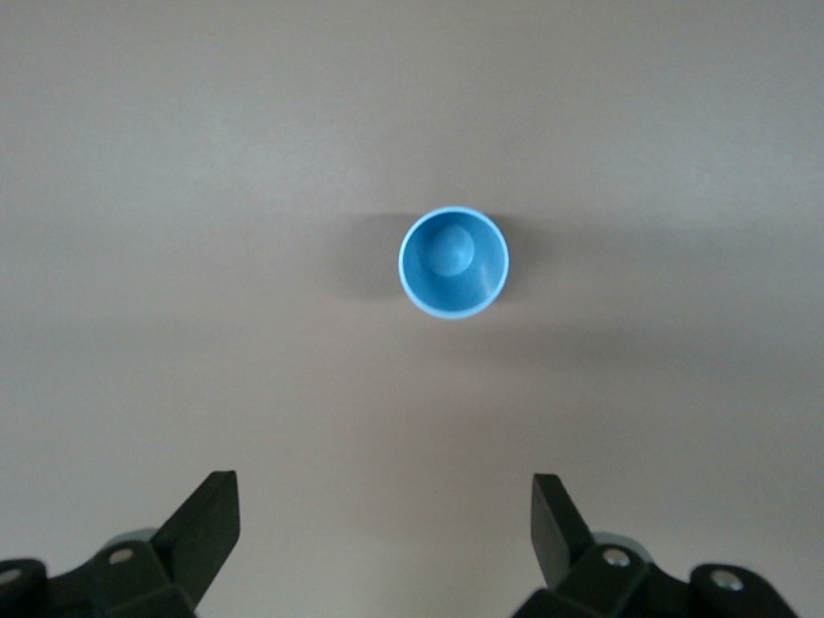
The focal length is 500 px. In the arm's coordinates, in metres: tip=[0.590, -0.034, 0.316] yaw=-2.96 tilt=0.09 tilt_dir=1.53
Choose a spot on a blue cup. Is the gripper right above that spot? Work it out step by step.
Blue cup: at (453, 260)
Going straight down, the gripper lands at: (411, 323)
Gap right in the picture ≈ 0.039 m
Gap up in the picture ≈ 0.058 m
Picture right, in the arm's axes = (cos(yaw), sin(yaw)) = (cos(-2.96), sin(-2.96)) = (-0.984, -0.181)
Picture up, in the arm's axes = (-sin(yaw), cos(yaw)) = (0.181, -0.984)
Move = gap right * picture right + gap up * picture up = 0.039 * (-0.984, -0.181) + 0.058 * (0.181, -0.984) = (-0.028, -0.064) m
New position = tip + move = (0.590, -0.034) + (-0.028, -0.064) = (0.562, -0.098) m
Distance to move = sqrt((-0.028)^2 + (-0.064)^2) = 0.070 m
Lined up (within 0.02 m)? 0.070 >= 0.02, so no
